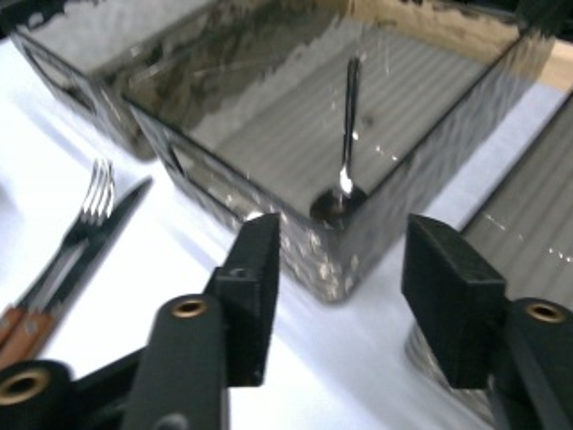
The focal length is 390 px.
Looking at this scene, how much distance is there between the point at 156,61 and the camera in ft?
0.83

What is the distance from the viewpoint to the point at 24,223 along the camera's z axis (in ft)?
0.91

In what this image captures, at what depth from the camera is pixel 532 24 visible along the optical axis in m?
0.21

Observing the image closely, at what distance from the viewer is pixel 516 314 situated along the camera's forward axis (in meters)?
0.07

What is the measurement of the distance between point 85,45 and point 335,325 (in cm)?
34.2

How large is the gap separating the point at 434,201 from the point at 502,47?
16.0 centimetres

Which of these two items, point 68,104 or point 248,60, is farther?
point 68,104

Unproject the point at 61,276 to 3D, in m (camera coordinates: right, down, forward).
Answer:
(-0.135, 0.037, 0.239)

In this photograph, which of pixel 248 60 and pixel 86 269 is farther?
pixel 248 60

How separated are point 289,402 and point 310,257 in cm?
7.1

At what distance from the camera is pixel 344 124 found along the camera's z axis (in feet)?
0.93

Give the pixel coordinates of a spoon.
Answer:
(348, 115)

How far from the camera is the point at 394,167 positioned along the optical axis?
0.16 metres

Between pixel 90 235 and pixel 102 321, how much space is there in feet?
0.20

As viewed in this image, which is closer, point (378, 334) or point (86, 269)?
point (378, 334)

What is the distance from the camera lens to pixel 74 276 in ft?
0.78

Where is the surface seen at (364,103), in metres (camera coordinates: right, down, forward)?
(0.061, -0.087, 0.300)

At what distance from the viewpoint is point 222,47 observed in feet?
0.91
